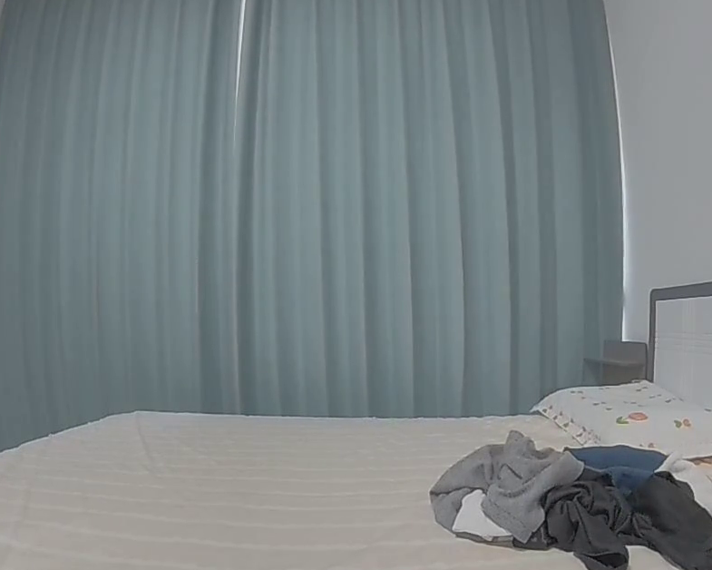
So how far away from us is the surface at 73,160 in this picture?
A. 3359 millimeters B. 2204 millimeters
B. 2204 millimeters

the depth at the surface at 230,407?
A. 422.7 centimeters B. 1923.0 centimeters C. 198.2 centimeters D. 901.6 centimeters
C. 198.2 centimeters

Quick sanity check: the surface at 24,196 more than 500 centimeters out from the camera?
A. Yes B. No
B. No

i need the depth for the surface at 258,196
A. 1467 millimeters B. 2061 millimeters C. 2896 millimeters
B. 2061 millimeters

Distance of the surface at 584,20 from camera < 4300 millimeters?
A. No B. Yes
B. Yes

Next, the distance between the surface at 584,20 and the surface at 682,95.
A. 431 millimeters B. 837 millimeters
B. 837 millimeters

